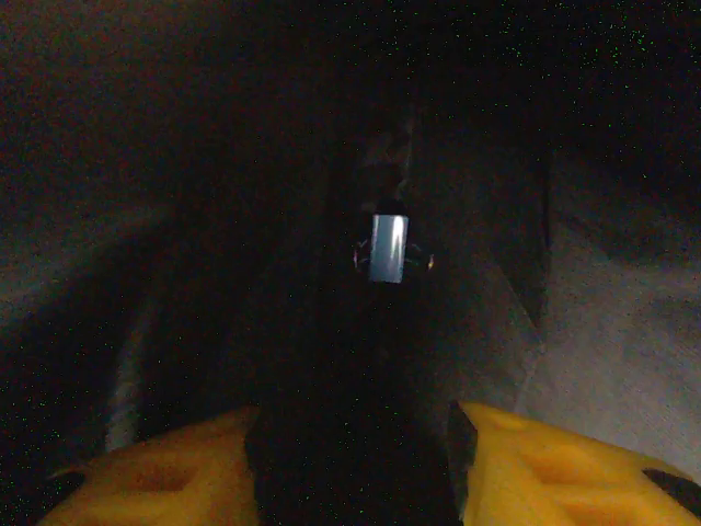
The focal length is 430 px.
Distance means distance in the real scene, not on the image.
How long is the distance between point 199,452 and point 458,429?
0.049m

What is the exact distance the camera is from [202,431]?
0.256 feet

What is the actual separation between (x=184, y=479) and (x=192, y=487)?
1.1 cm

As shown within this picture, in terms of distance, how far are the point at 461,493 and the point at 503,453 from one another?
0.078 ft

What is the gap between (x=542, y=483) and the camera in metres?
0.062

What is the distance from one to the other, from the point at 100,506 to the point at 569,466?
71 mm

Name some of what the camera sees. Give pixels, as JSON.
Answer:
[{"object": "small grey-blue tag", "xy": [388, 248]}]

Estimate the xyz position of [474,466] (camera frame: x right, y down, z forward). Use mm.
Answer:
(22, 35, 75)

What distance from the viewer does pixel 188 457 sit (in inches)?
2.78

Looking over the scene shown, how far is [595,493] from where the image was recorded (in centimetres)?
5.8

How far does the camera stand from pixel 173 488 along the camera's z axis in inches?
2.84

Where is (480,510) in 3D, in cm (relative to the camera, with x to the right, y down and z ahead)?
(2.2, 4.2, 7.4)

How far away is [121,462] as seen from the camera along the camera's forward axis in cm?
6.8

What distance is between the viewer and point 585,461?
0.067 meters

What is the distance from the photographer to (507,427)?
7.7 cm
